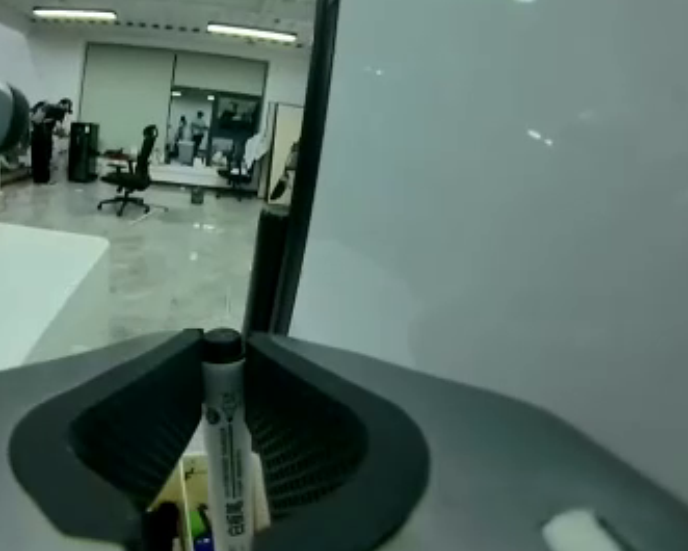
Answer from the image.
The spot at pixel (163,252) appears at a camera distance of 2.6 m.
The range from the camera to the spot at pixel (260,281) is 0.2 m.
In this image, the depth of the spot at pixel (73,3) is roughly 1.8 m.
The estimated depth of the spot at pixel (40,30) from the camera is 2.0 m.
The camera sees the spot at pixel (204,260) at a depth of 2.6 m.
